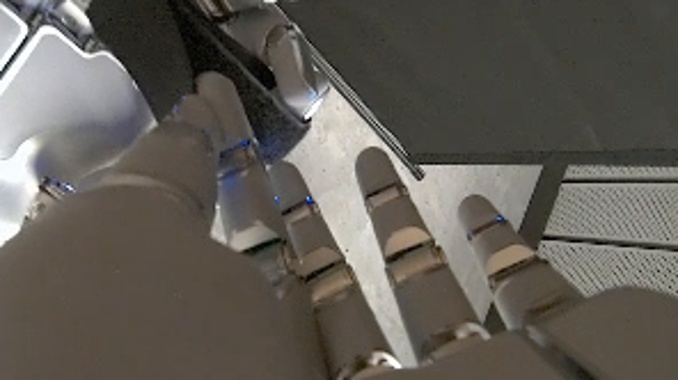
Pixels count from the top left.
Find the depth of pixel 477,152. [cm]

94.4cm

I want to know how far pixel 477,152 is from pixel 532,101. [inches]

7.3in

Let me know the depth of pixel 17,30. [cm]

18.0cm

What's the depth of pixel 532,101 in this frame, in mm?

771mm

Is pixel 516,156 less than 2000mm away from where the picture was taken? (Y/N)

Y

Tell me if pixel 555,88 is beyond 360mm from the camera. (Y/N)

Y

